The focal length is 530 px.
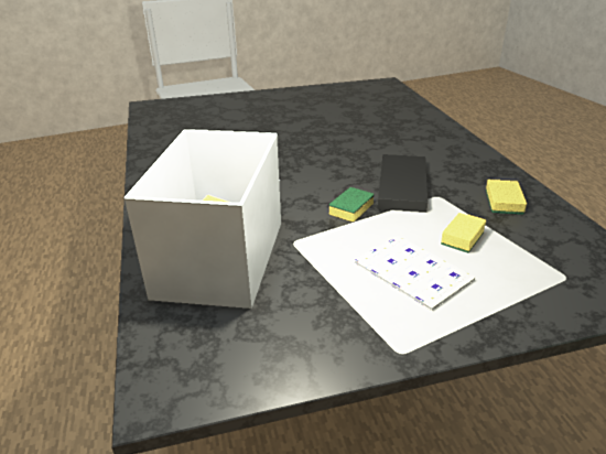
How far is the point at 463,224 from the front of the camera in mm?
1141

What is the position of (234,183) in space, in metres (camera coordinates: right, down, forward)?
(-0.153, -0.097, 1.181)

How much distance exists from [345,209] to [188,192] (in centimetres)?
35.5

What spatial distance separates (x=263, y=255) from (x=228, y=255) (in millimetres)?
147

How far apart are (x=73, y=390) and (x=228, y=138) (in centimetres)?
99.6

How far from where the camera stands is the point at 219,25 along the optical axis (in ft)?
8.487

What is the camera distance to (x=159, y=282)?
38.27 inches

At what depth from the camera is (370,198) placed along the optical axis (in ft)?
4.166

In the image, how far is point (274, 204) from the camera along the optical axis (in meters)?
1.134

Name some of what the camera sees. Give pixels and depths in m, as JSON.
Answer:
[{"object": "book", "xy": [414, 272], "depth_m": 1.039}, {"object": "sponge", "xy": [506, 197], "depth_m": 1.244}]

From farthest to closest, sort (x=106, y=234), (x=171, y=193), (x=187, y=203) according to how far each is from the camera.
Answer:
(x=106, y=234), (x=171, y=193), (x=187, y=203)

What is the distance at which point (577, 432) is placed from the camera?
1437 millimetres

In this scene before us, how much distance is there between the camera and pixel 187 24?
2527 millimetres

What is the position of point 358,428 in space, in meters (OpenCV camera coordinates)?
(0.157, 0.565, 1.467)

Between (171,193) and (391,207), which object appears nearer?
(171,193)

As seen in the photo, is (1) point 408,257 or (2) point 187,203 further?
(1) point 408,257

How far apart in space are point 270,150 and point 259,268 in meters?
0.236

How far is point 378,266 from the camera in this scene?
3.478ft
